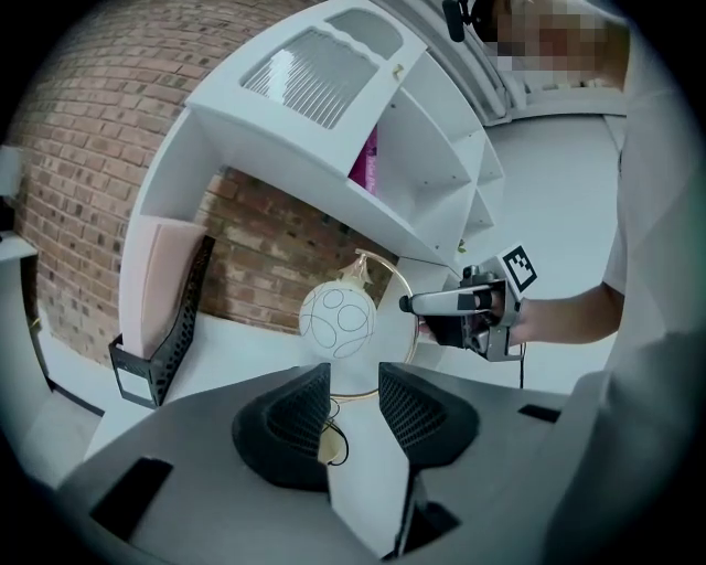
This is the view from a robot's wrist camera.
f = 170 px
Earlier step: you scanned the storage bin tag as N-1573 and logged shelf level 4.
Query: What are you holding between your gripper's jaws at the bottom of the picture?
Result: Nothing appears to be held; the jaws are open with a gap between them.
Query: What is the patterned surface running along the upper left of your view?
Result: It is a brick wall, or a surface with a brick pattern.
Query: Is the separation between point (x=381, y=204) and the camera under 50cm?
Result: Yes
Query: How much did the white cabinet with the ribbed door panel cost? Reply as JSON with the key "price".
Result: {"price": "can't tell from the photo"}
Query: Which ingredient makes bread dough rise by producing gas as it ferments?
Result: Yeast
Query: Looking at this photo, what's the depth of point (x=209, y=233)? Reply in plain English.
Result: It's roughly 40.9cm from the lens.
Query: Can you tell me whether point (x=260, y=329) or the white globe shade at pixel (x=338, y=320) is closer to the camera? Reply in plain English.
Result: It looks like the white globe shade at pixel (x=338, y=320) is nearer.
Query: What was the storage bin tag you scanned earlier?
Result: N-1573
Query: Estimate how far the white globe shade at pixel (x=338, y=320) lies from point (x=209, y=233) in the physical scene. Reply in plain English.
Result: It's about 50.6cm.
